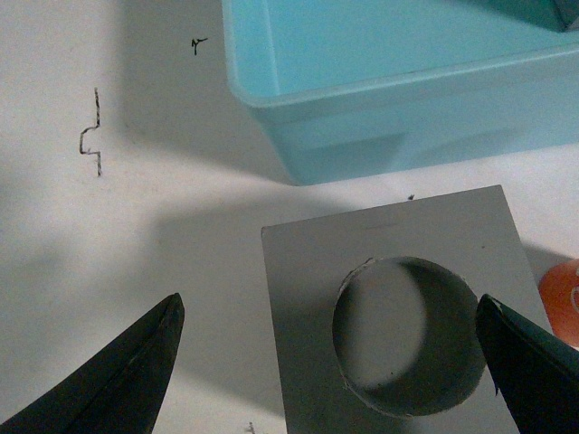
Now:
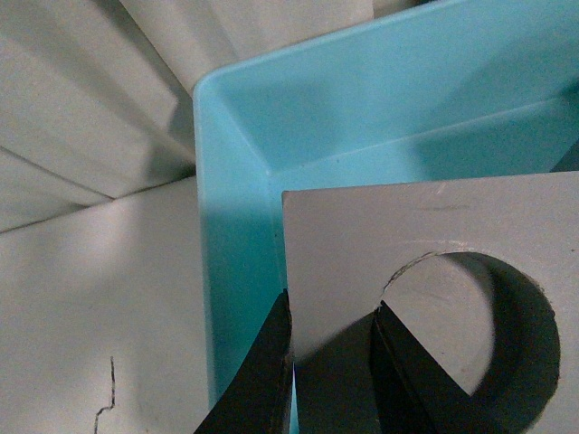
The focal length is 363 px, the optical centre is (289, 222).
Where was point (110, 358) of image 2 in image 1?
[94, 89]
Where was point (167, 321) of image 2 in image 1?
[154, 55]
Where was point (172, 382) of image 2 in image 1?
[159, 103]
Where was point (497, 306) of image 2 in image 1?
moved
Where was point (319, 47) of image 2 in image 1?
out of view
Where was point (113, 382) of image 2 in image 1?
[98, 107]
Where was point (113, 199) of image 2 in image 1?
out of view
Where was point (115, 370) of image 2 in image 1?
[99, 98]
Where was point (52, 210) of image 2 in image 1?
out of view
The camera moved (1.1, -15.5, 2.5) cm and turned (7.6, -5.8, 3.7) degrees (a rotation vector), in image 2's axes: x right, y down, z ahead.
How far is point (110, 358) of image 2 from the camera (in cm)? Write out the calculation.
In image 1: (94, 89)
Lens distortion: small
Without the rotation = (94, 89) rotated by (-7.6, 5.8, -3.7) degrees = (139, 157)
Shift in y = 157 - 358 = -201 px
Pixels from centre = 157 - 222 = -65 px
Depth = (focal length × move down - pixels from centre × move ahead) / shift = (363 × (-15.5) - (-65) × 2.5) / (-201) = (-5626.5 - (-162.5)) / (-201) = -5464 / (-201) = 27.2 cm
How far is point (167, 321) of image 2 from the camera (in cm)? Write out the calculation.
In image 1: (154, 55)
Lens distortion: small
Without the rotation = (154, 55) rotated by (-7.6, 5.8, -3.7) degrees = (192, 122)
Shift in y = 122 - 321 = -199 px
Pixels from centre = 122 - 222 = -100 px
Depth = (focal length × move down - pixels from centre × move ahead) / shift = (363 × (-15.5) - (-100) × 2.5) / (-199) = (-5626.5 - (-250)) / (-199) = -5376.5 / (-199) = 27.0 cm
